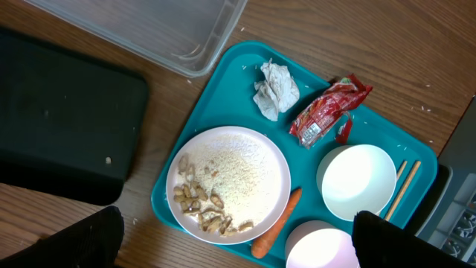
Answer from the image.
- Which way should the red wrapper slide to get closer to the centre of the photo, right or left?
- Left.
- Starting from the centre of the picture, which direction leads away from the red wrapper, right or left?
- Left.
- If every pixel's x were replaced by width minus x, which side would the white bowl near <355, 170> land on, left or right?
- Left.
